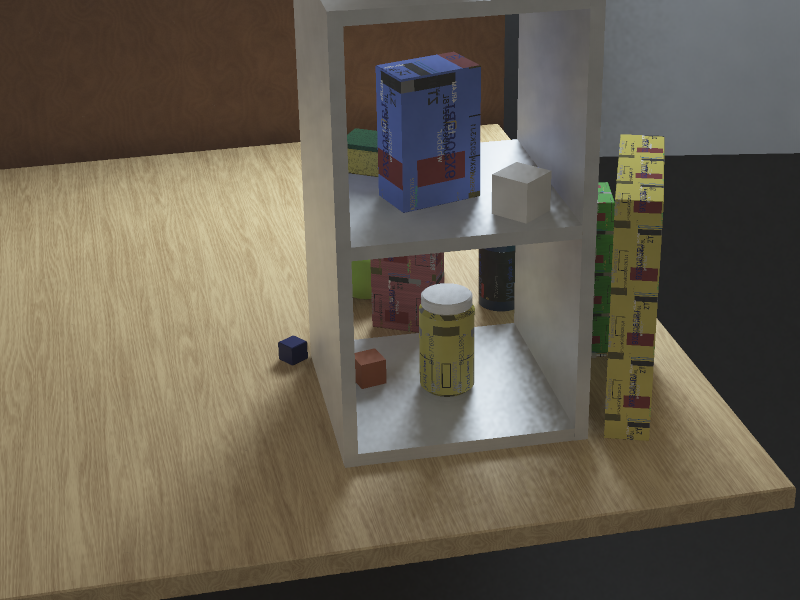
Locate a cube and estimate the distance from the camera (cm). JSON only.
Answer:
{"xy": [370, 368], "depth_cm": 194.7}

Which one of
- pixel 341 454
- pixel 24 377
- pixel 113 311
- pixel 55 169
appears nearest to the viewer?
pixel 341 454

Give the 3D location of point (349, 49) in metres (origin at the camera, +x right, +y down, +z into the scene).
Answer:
(-0.090, -0.446, 2.754)

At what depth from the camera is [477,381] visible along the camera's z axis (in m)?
1.967

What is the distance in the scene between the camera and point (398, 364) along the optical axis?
2011 millimetres

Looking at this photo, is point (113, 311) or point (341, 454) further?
point (113, 311)

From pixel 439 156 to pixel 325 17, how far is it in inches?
10.00

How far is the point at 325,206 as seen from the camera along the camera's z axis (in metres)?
1.751

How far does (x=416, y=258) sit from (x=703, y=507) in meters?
0.542

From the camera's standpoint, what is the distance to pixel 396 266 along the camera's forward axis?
6.862 feet

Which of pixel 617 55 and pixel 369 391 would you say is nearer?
pixel 369 391

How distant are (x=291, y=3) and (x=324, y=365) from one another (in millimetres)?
981

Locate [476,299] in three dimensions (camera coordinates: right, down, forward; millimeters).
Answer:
(110, -1, 2216)

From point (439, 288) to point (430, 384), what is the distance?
121mm

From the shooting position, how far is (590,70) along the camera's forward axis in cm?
166.2

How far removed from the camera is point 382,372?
1.958 meters

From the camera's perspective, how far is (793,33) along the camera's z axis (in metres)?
5.001

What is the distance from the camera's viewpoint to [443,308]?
187.6 centimetres
